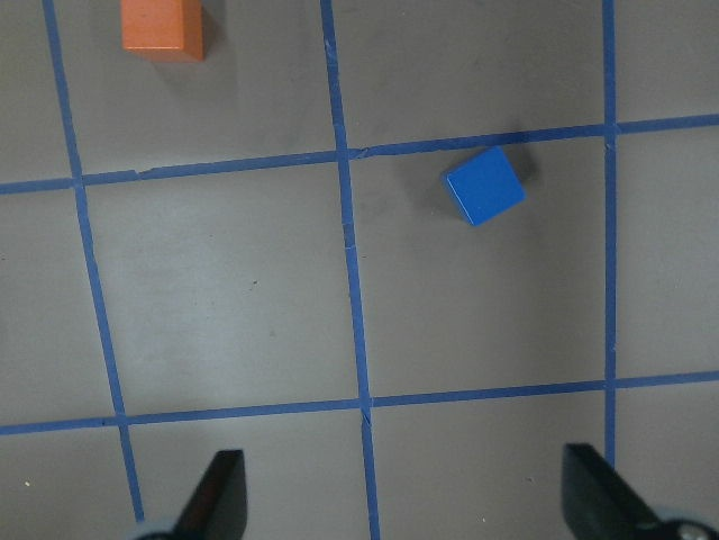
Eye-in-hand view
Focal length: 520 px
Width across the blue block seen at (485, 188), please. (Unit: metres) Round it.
0.05 metres.
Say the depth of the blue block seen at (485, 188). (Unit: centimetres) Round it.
42 centimetres.
